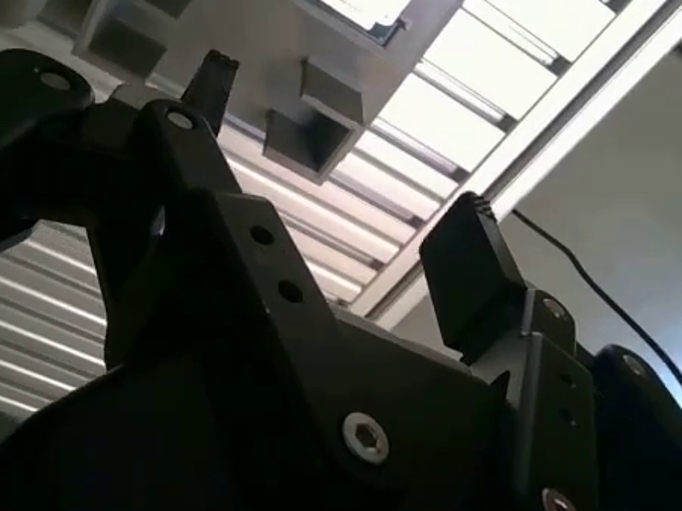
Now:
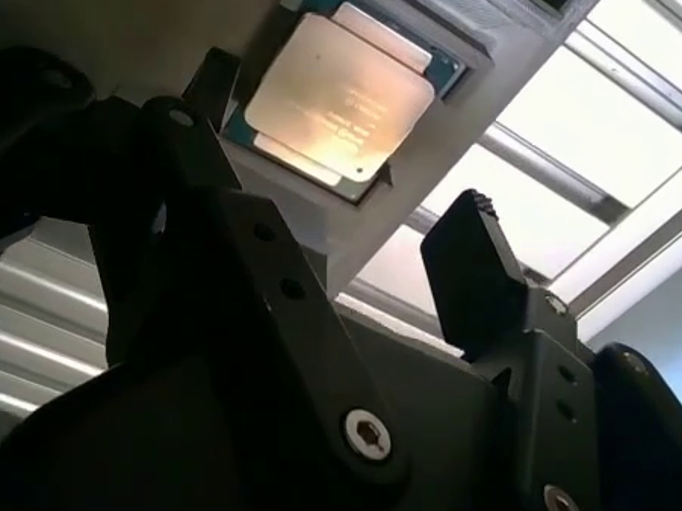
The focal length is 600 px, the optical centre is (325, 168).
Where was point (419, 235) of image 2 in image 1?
[424, 83]
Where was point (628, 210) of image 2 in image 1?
[570, 65]
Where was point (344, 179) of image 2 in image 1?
[375, 24]
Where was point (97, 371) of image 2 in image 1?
hidden
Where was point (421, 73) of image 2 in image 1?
out of view
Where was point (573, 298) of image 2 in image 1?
[535, 138]
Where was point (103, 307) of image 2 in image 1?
hidden
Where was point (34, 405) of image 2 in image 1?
hidden
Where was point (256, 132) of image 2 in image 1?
out of view
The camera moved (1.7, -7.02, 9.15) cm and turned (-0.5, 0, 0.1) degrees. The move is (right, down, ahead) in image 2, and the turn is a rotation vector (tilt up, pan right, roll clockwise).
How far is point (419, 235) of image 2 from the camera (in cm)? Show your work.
Same point in image 1: (424, 83)
Lens distortion: small
Without the rotation = (424, 83) rotated by (0.5, 0, -0.1) degrees = (424, 77)
Parallax in y = 77 - 235 = -158 px
Pixels from centre = 77 - 168 = -91 px
Depth = (focal length * move down - pixels from centre * move ahead) / parallax = (600 * (-7.02) - (-91) * 9.15) / (-158) = (-4212 - (-832.65)) / (-158) = -3379.35 / (-158) = 21.4 cm
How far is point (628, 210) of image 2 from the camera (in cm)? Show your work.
Same point in image 1: (570, 65)
Lens distortion: small
Without the rotation = (570, 65) rotated by (0.5, 0, -0.1) degrees = (570, 59)
Parallax in y = 59 - 210 = -151 px
Pixels from centre = 59 - 168 = -109 px
Depth = (focal length * move down - pixels from centre * move ahead) / parallax = (600 * (-7.02) - (-109) * 9.15) / (-151) = (-4212 - (-997.35)) / (-151) = -3214.65 / (-151) = 21.3 cm
